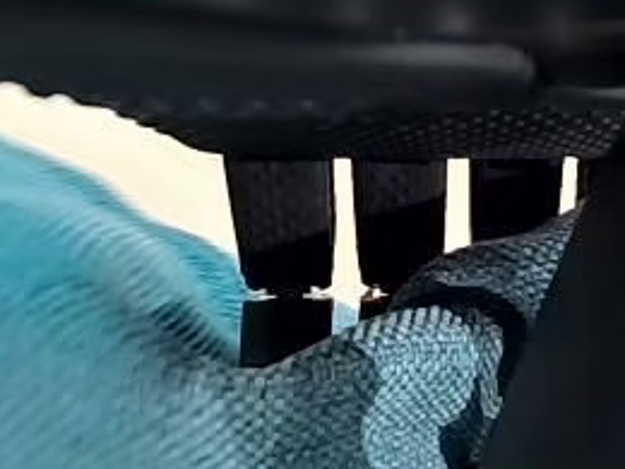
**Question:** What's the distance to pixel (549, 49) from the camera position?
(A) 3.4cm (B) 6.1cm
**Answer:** B

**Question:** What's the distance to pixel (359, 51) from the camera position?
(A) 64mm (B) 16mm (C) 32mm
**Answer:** A

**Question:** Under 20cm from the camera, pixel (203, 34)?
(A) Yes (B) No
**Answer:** A

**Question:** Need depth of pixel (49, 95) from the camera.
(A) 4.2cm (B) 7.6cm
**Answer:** B

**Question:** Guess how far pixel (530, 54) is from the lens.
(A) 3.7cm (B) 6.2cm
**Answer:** B

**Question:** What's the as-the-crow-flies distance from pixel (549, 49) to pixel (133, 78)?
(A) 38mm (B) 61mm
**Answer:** A

